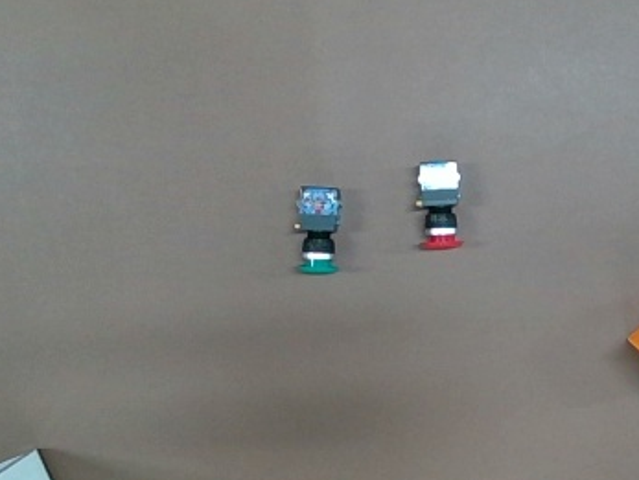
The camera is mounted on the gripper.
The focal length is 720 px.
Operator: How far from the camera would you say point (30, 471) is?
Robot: 0.714 m
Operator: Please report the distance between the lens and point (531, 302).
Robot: 0.653 m
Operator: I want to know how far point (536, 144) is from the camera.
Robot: 0.640 m
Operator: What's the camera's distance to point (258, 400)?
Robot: 0.703 m
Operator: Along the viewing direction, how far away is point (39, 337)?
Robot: 0.734 m
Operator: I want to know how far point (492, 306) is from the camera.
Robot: 0.659 m
